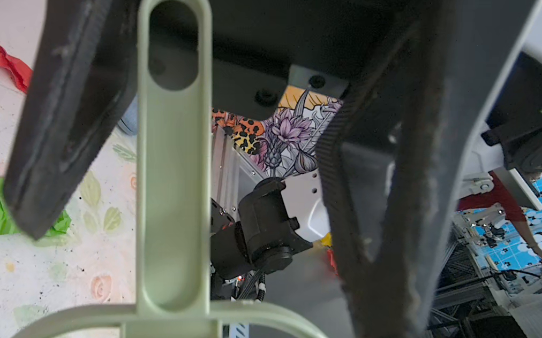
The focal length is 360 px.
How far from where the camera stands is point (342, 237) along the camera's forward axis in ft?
0.307

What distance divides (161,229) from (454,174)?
0.060 m

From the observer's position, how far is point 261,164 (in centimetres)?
81.2

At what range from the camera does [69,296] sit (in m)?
0.306

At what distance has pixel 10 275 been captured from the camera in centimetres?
26.6

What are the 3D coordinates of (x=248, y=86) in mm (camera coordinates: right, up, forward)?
(-9, 26, 127)

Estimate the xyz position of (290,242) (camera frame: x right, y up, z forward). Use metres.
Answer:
(0.017, -0.079, 0.442)

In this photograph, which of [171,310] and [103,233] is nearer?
[171,310]

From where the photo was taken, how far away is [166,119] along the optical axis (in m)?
0.084

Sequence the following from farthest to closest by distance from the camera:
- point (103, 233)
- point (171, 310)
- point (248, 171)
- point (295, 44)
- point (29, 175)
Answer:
point (248, 171) > point (103, 233) > point (295, 44) > point (171, 310) > point (29, 175)

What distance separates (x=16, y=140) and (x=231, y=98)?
85 millimetres

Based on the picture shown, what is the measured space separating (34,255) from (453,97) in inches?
13.35

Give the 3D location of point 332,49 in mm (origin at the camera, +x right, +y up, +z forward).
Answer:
(18, 35, 121)

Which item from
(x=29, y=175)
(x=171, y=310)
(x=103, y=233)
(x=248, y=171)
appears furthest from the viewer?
(x=248, y=171)

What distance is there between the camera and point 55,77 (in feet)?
0.188

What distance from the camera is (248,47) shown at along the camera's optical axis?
0.122m

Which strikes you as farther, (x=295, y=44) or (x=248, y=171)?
(x=248, y=171)

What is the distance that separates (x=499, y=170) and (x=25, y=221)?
0.408 m

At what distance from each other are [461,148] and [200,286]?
6.0cm

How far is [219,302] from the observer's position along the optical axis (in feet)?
0.310

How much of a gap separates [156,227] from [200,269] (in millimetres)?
14

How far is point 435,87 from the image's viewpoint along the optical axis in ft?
0.265
